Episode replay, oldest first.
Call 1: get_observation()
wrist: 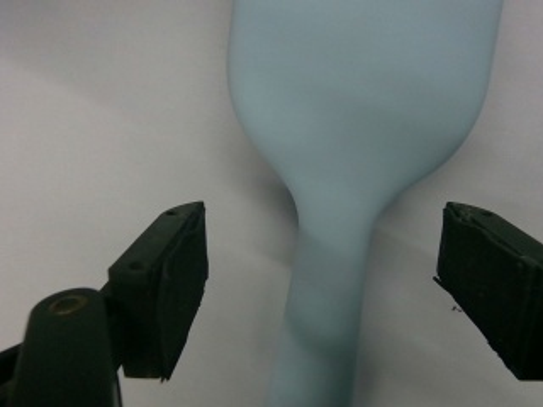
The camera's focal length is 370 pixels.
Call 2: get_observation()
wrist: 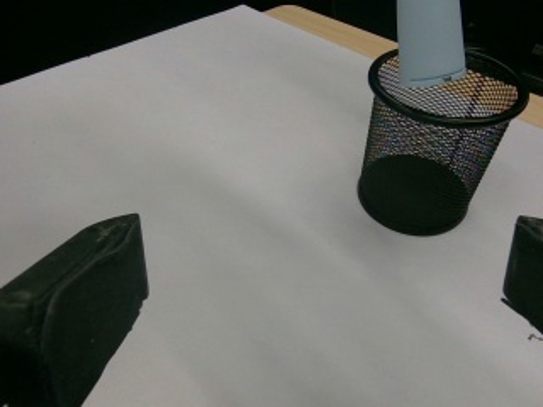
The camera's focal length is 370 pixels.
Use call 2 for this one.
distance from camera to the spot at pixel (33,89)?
about 418 millimetres
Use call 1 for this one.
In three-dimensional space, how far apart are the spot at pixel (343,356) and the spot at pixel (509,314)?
about 37 millimetres
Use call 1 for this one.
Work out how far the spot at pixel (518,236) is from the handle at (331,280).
about 40 millimetres
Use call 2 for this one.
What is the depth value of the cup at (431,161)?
about 210 millimetres
